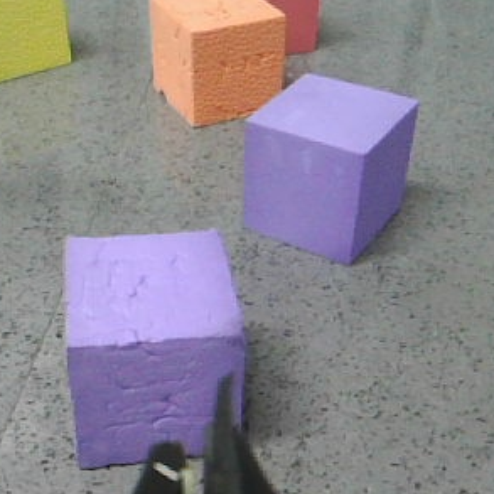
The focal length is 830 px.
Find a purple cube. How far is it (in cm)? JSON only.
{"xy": [327, 152], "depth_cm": 35.9}
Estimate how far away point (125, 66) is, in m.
0.567
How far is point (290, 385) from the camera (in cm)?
32.8
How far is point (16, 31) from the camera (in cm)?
53.5
